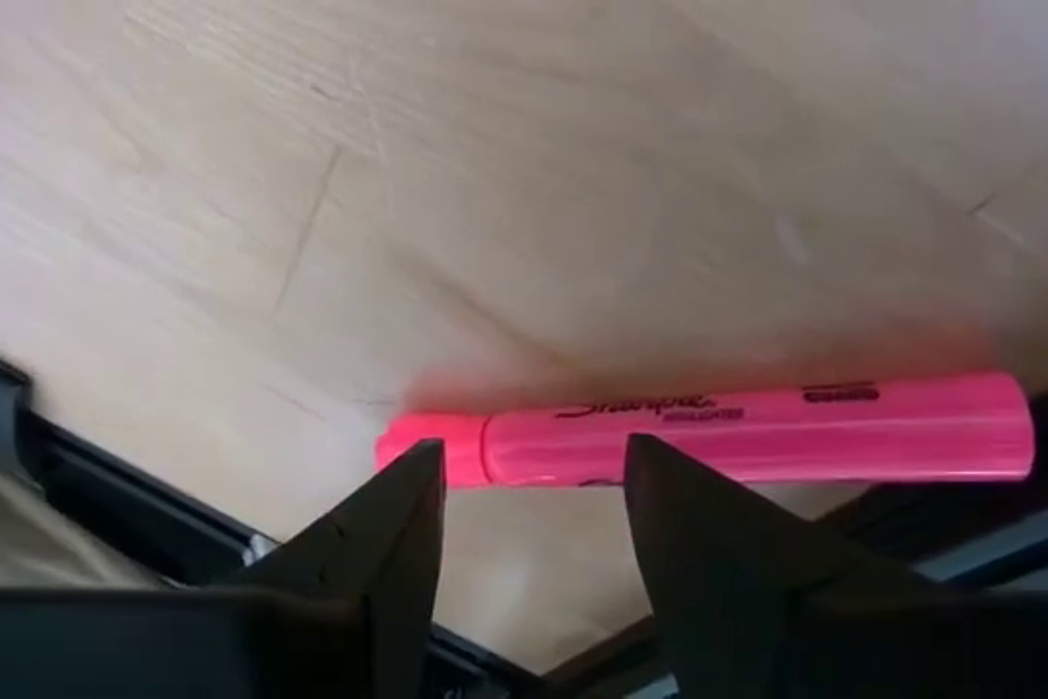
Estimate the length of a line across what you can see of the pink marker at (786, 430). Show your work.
Real span ~ 12.9 cm
Opposite edges: (376, 439), (1032, 426)
Apparent span = sqrt((1032 - 376)**2 + (439 - 426)**2) = 656 px
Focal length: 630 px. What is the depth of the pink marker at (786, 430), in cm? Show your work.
Distance = focal length * real span / apparent span = 630 * 12.9 / 656 = 12.4 cm
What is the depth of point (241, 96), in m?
0.120
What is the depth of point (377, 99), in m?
0.114
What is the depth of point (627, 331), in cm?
13.3
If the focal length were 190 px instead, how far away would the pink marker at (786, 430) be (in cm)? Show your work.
Distance = focal length * real span / apparent span = 190 * 12.9 / 656 = 3.7 cm
